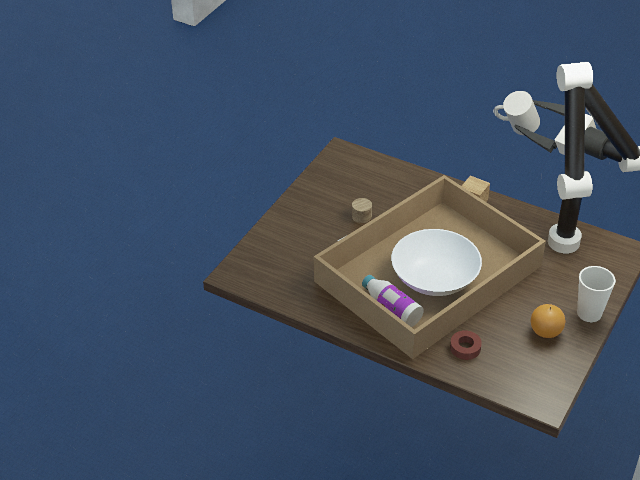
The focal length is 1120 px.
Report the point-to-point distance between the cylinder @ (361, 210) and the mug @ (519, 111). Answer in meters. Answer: 0.45 m
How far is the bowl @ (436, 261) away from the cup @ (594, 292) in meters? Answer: 0.36 m
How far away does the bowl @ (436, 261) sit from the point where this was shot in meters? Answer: 2.47 m
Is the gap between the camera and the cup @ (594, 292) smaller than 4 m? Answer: yes
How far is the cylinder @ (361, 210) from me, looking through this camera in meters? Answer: 2.55 m
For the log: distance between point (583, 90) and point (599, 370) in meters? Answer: 1.11 m
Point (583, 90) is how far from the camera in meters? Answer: 2.32 m
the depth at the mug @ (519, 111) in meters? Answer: 2.64 m
